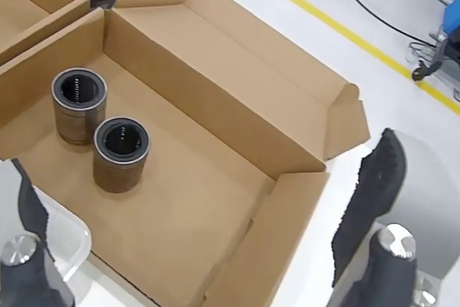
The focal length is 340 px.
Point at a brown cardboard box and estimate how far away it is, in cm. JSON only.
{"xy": [244, 119], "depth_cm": 40.5}
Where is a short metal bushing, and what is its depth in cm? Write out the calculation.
Position in the image: (78, 90)
Opposite edges: (79, 68), (79, 144)
Apparent size = 144 - 68 = 76 px
Real size ~ 8.3 cm
Distance from the camera = focal length * real size / apparent size = 340 * 8.3 / 76 = 37.1 cm
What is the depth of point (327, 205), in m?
0.444
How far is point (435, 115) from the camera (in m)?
1.714
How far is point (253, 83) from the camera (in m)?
0.468
